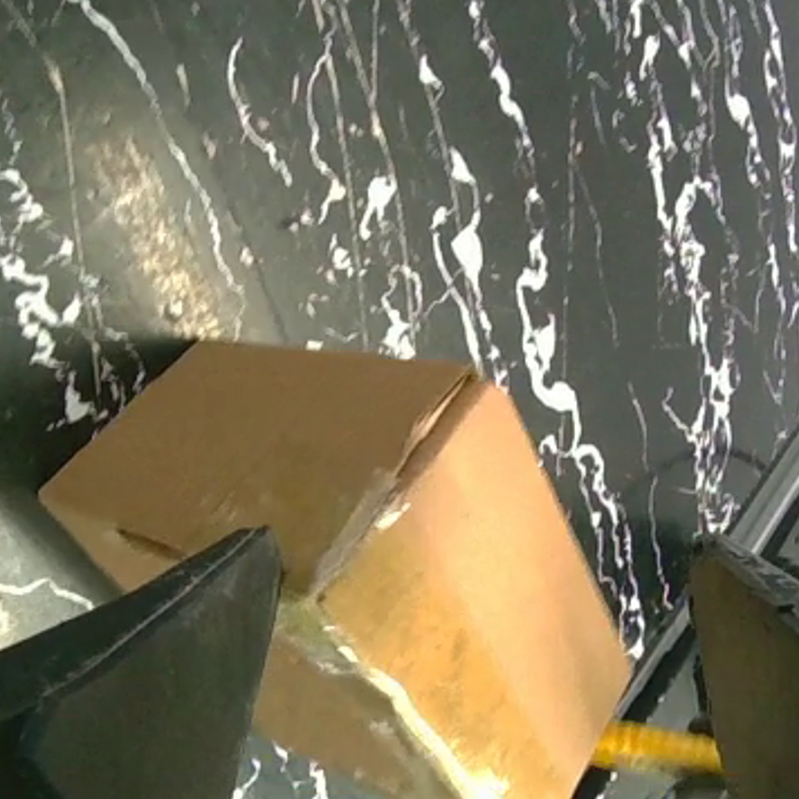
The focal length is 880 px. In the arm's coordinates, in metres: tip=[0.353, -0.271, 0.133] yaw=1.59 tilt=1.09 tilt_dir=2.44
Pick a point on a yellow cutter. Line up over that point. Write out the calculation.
Yellow cutter: at (658, 750)
Where the gripper would land: (401, 535)
Error right in the image ≈ 0.089 m
Error up in the image ≈ -0.075 m
Image right, in the arm's axes = (cos(yaw), sin(yaw)) = (cos(1.59), sin(1.59)) = (-0.019, 1.000)
Image up, in the arm's axes = (-sin(yaw), cos(yaw)) = (-1.000, -0.019)
Move = error right × image right + error up × image up = 0.089 × (-0.019, 1.000) + (-0.075) × (-1.000, -0.019) = (0.073, 0.090) m
Target = tip + move = (0.353, -0.271) + (0.073, 0.090) = (0.426, -0.181) m
Distance to move = √(0.073² + 0.090²) = 0.116 m
Lined up already (within 0.02 m)? 0.116 ≥ 0.02, so no
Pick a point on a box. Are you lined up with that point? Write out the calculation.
Box: at (443, 566)
Where the gripper would land: (401, 535)
Error right in the image ≈ 0.012 m
Error up in the image ≈ -0.008 m
Image right, in the arm's axes = (cos(yaw), sin(yaw)) = (cos(1.59), sin(1.59)) = (-0.019, 1.000)
Image up, in the arm's axes = (-sin(yaw), cos(yaw)) = (-1.000, -0.019)
Move = error right × image right + error up × image up = 0.012 × (-0.019, 1.000) + (-0.008) × (-1.000, -0.019) = (0.008, 0.012) m
Target = tip + move = (0.353, -0.271) + (0.008, 0.012) = (0.361, -0.259) m
Distance to move = √(0.008² + 0.012²) = 0.014 m
Lined up (within 0.02 m)? 0.014 < 0.02, so yes
